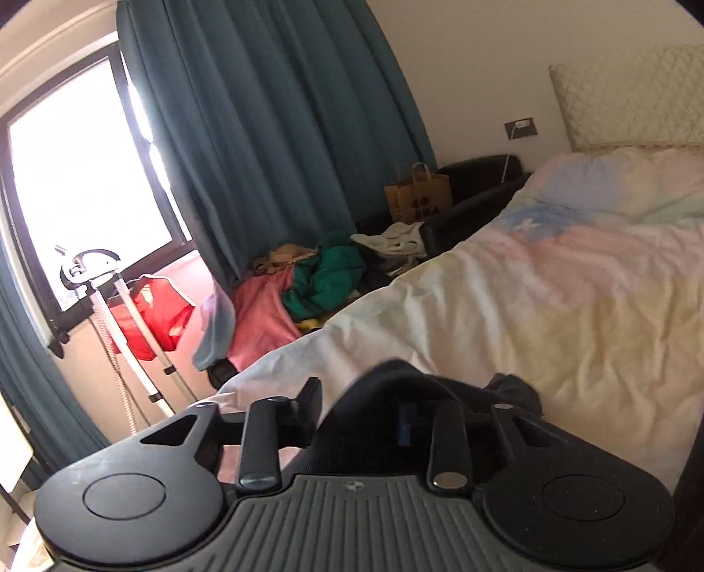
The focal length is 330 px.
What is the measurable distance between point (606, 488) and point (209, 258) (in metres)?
1.315

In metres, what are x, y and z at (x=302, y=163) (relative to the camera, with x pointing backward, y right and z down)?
(-1.502, -0.257, -0.700)

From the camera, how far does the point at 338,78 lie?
1.457 metres

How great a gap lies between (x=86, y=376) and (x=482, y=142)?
2333 millimetres

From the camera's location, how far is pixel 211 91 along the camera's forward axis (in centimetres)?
120.3

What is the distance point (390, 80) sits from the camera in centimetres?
158.8

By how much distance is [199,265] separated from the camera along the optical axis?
138.7cm

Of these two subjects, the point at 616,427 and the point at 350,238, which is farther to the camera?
the point at 350,238

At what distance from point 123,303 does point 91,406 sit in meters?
0.762

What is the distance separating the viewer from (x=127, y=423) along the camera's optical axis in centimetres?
131.9

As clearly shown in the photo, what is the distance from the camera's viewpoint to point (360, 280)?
1.121 metres

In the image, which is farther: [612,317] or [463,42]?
[463,42]

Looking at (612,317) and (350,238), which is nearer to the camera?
(612,317)

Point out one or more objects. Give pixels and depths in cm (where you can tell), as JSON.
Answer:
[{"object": "black garment", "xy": [373, 396]}, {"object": "teal curtains", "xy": [273, 132], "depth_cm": 136.6}, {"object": "paper bag", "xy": [417, 198], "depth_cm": 149.2}, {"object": "red bag", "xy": [150, 317], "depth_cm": 103.8}]

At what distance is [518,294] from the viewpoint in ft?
1.506

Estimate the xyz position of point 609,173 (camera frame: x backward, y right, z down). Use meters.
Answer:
(-0.579, 0.628, -0.328)

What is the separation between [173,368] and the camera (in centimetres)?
109.7

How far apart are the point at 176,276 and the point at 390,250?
0.966 meters
